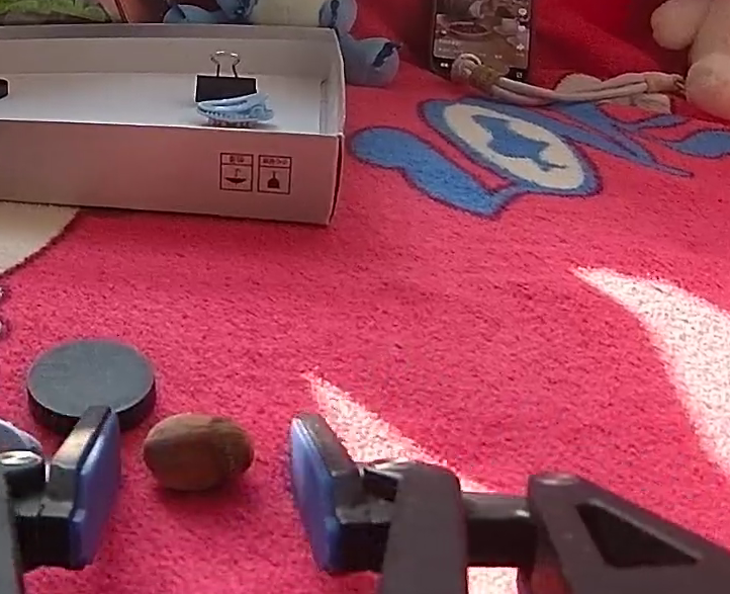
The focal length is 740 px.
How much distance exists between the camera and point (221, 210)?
0.281m

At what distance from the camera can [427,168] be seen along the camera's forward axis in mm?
349

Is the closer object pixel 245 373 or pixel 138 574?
pixel 138 574

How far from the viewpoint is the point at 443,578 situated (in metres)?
0.072

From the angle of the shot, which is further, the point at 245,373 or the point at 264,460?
the point at 245,373

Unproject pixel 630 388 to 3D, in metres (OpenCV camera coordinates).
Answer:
(0.078, 0.027, 0.211)

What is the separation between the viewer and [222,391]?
197mm

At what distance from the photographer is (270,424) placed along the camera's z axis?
0.188m

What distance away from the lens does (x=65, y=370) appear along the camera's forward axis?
18.5 cm

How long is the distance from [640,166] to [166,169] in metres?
0.247

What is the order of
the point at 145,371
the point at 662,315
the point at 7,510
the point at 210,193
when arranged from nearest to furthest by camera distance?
1. the point at 7,510
2. the point at 145,371
3. the point at 662,315
4. the point at 210,193

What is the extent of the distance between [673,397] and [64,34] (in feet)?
1.423

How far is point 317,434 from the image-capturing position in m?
0.120

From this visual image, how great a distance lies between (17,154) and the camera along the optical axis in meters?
0.266

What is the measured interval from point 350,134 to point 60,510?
316 millimetres

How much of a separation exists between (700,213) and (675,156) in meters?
0.073

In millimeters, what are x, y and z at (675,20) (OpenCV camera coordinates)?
(251, -204, 525)

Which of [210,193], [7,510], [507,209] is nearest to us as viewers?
[7,510]

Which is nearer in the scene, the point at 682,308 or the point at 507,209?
the point at 682,308

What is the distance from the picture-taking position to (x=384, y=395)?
0.202 metres

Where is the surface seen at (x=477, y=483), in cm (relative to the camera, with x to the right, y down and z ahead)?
(2.8, 4.4, 17.5)

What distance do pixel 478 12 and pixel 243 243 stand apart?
1.170 ft

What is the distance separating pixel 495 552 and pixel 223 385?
0.392 feet
